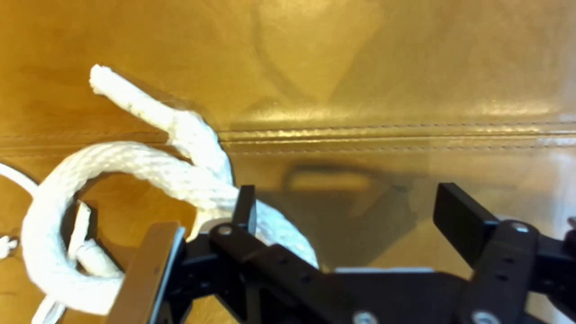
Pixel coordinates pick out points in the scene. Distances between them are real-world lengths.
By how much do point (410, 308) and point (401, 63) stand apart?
132mm

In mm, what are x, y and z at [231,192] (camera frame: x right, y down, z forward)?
(-30, 16, 176)

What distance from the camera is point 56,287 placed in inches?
6.90

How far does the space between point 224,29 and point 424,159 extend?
130mm

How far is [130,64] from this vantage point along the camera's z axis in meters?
0.186

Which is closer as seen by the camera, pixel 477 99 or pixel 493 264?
pixel 493 264

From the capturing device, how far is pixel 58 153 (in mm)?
198

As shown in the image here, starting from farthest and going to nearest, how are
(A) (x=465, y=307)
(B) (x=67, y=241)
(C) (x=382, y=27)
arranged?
(B) (x=67, y=241) > (C) (x=382, y=27) > (A) (x=465, y=307)

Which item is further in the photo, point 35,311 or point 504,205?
point 35,311

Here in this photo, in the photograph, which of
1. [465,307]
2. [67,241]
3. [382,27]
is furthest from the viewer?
[67,241]

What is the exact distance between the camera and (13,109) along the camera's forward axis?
0.195 meters

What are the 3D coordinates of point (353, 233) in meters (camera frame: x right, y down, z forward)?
(0.038, 0.041, 0.188)

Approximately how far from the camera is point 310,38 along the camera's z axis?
17.5 cm

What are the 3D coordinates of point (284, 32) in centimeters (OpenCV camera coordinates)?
(-0.2, -6.9, 17.6)

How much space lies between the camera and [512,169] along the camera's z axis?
17.8 centimetres

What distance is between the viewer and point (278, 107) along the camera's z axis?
18.3cm

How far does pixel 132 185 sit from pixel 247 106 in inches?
3.25

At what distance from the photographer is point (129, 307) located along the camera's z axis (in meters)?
0.080

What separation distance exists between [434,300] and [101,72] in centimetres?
19.3

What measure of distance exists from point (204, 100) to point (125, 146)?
0.050 m

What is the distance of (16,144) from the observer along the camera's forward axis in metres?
0.198

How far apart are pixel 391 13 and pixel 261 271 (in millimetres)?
146

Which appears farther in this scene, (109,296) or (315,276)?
(109,296)
